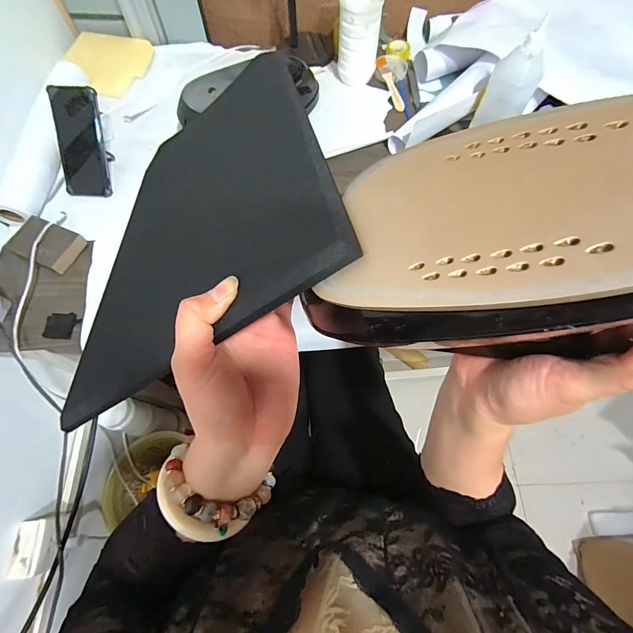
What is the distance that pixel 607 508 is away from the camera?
3.383 feet

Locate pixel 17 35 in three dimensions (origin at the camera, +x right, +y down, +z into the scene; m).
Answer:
(-0.566, -0.531, 0.653)

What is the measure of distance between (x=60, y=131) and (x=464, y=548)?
0.813 meters

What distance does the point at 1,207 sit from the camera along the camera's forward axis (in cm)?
55.9

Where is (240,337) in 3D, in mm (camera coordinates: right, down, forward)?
(-52, 15, 237)

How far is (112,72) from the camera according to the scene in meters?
0.736

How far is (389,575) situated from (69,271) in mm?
617

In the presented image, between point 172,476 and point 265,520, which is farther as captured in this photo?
point 265,520

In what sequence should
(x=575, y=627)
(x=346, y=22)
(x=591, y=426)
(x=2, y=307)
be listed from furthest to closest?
1. (x=591, y=426)
2. (x=346, y=22)
3. (x=2, y=307)
4. (x=575, y=627)

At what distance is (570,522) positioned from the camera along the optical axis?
1.018 meters

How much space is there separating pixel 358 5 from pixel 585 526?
1.427 meters

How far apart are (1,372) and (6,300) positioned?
5.01 inches

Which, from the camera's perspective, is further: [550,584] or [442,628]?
[550,584]

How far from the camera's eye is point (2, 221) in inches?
23.11

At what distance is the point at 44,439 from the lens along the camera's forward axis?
0.638 meters

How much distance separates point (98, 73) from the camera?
0.726 meters

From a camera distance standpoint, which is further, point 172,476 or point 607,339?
point 172,476

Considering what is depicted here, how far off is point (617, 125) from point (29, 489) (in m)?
0.877

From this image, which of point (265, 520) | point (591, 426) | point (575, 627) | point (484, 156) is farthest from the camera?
point (591, 426)

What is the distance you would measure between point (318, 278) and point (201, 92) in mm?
594

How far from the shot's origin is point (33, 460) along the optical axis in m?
0.619

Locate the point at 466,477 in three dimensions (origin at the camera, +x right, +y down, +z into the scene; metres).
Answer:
(0.130, 0.139, 0.299)

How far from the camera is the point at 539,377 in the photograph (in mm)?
199
